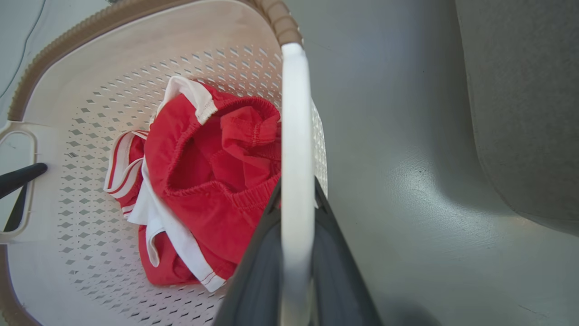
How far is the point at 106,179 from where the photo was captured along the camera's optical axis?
0.250 meters

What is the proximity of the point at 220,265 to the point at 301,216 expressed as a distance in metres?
0.166

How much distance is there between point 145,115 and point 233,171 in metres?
0.151

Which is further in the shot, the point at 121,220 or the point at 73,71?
the point at 121,220

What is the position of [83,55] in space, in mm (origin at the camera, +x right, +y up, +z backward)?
(-159, 83, -165)

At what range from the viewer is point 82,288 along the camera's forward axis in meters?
0.188

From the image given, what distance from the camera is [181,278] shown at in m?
0.206

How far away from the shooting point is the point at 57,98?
0.638 feet

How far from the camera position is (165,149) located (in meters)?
0.196

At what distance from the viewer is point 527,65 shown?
146 mm

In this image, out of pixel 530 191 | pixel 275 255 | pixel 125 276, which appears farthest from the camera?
pixel 125 276

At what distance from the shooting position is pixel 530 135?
0.147 metres

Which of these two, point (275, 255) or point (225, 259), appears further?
point (225, 259)

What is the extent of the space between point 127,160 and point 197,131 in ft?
0.433

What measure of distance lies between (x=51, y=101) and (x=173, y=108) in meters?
0.116

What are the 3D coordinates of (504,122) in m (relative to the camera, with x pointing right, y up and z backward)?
(0.175, 0.032, -0.172)

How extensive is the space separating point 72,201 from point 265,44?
25.5 centimetres

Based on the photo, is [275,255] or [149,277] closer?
[275,255]

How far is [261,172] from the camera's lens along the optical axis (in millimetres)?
186

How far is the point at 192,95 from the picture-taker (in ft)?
0.640

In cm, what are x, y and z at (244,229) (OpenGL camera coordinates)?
(-3.8, -5.9, -19.2)

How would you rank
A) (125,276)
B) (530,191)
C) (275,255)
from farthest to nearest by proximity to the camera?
(125,276)
(530,191)
(275,255)

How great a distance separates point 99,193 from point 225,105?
0.628ft
